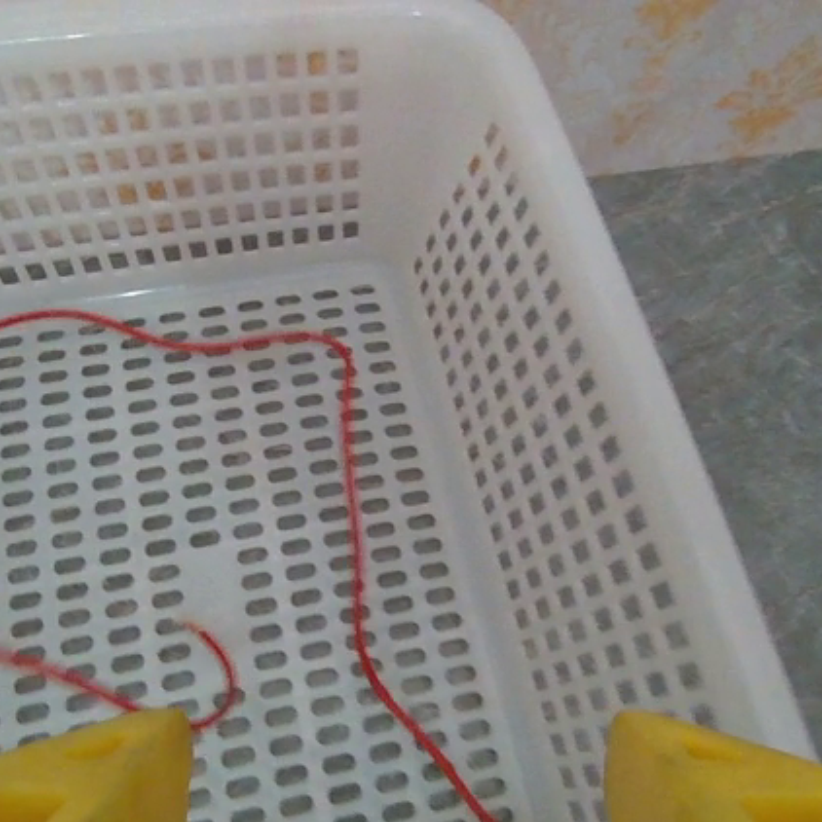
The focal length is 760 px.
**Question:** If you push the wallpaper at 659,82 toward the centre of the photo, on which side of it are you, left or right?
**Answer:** right

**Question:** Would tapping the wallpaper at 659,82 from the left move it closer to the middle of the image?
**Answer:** no

